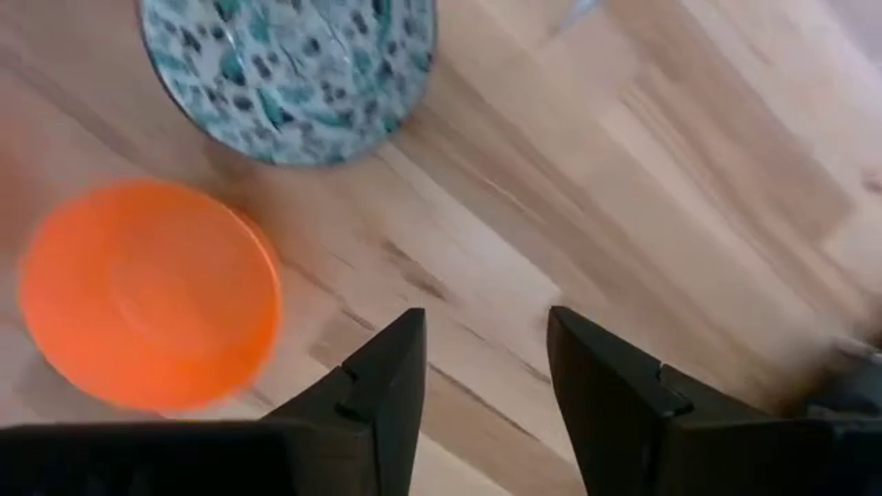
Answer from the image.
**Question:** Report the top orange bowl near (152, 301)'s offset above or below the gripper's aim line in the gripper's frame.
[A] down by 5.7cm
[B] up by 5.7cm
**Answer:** A

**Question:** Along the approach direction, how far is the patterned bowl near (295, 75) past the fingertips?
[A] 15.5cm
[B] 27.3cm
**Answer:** A

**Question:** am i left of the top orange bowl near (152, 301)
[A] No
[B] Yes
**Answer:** A

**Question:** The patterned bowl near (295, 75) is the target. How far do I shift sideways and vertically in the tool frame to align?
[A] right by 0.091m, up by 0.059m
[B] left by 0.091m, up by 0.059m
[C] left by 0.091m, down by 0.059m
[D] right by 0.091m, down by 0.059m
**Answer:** B

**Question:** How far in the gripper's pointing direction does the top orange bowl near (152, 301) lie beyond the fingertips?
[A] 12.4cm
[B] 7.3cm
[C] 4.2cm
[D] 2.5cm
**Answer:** A

